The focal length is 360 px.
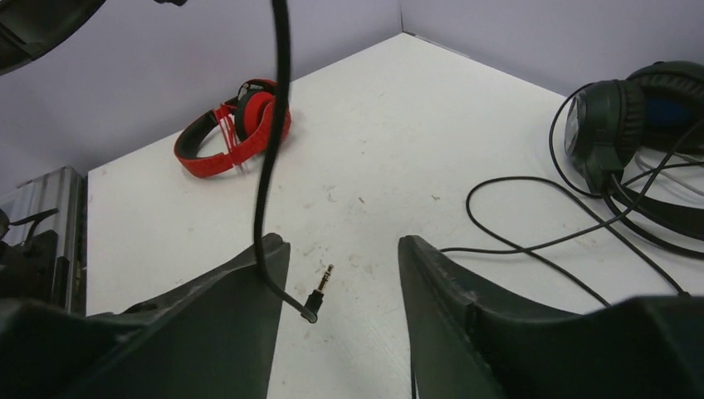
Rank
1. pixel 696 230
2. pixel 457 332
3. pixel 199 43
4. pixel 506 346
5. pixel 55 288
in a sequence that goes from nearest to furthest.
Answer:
1. pixel 506 346
2. pixel 457 332
3. pixel 696 230
4. pixel 55 288
5. pixel 199 43

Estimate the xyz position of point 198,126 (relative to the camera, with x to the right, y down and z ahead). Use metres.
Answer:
(-0.261, -0.124, 0.620)

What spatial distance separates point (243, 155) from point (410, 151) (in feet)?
0.794

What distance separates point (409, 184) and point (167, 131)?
52.0 centimetres

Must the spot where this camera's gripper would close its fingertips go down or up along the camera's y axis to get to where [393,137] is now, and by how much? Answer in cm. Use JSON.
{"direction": "up", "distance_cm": 11.0}

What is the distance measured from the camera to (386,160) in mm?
510

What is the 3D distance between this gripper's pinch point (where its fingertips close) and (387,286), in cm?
23.2

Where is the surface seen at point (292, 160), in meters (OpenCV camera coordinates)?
(-0.087, -0.059, 0.552)

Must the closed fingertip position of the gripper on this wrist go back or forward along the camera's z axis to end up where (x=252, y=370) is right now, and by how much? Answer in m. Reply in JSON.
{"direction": "back", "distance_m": 0.048}

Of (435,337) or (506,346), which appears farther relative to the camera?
(435,337)

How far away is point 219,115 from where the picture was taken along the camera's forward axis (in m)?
0.641

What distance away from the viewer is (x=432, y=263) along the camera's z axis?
10.6 centimetres

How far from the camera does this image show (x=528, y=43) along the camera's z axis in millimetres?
562

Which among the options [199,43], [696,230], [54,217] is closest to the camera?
[696,230]

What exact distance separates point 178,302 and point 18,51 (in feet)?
0.487

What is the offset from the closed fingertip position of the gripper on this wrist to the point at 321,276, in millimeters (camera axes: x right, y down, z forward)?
(-27, 65, 240)

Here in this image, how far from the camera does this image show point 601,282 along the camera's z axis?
1.073ft

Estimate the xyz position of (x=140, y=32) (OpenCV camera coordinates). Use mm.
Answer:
(-354, -281, 604)

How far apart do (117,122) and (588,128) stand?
0.743 metres

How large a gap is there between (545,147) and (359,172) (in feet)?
0.807

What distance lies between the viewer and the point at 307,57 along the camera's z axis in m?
0.770

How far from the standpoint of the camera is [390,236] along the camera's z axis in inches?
16.17

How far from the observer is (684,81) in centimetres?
36.3

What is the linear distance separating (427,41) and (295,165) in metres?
0.434

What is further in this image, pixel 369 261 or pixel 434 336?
pixel 369 261

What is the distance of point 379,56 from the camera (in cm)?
75.6
